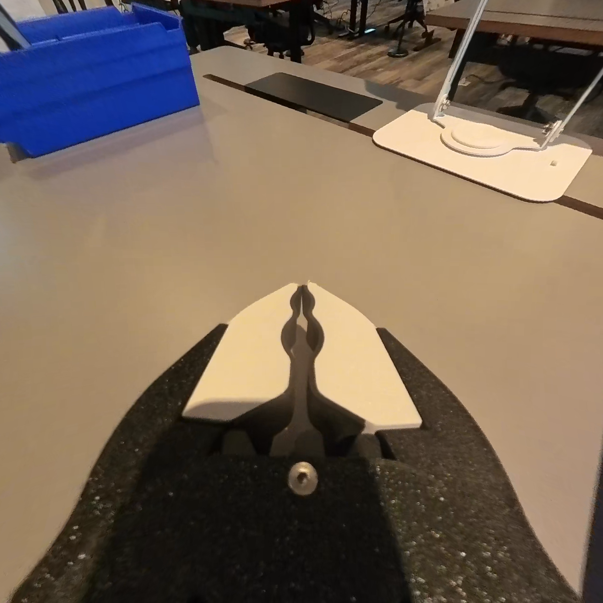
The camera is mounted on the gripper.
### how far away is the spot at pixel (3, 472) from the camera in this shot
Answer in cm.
Around 14.7 cm.

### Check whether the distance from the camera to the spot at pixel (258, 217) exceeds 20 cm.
Yep.

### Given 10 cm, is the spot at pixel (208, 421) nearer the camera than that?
Yep.

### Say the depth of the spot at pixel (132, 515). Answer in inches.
Around 1.7 in.

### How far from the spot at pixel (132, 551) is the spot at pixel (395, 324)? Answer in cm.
Around 18.1 cm.

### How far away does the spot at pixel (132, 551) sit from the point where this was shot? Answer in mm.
Around 40 mm.

